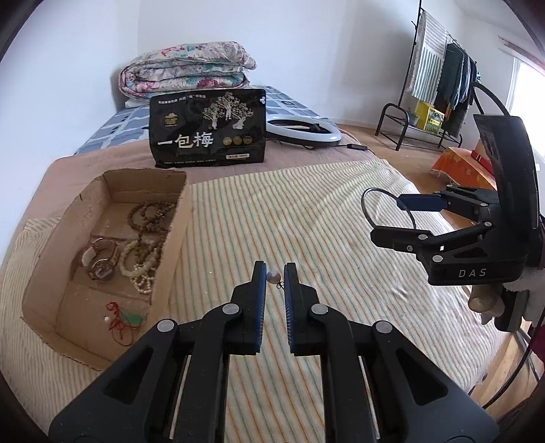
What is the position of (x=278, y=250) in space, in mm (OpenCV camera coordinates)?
(7, 46, 264)

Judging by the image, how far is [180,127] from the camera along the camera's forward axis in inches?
13.85

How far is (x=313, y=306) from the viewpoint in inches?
2.92

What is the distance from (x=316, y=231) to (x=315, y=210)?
4.5cm

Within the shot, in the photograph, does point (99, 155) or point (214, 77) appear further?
point (214, 77)

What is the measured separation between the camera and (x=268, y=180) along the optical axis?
0.377 meters

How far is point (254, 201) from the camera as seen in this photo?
0.329 meters

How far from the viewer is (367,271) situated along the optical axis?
0.253 meters

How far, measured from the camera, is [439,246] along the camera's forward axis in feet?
0.359

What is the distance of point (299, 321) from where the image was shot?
0.229 ft

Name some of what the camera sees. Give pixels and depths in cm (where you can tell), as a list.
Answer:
- white ring light (303,131)
- open cardboard box (44,273)
- black snack bag (208,127): 37.1 cm
- folded floral quilt (186,70): 82.7 cm
- watch (100,257)
- clothes rack (439,85)

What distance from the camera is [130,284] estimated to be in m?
0.191

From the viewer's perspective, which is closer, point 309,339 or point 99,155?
point 309,339

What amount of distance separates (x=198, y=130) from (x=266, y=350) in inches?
14.94

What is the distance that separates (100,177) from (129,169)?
58 millimetres

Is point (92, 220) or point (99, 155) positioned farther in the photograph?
point (99, 155)

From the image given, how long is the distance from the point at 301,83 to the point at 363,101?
71.3 cm

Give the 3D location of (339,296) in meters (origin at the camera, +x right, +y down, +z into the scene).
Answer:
(0.077, 0.095, 0.224)
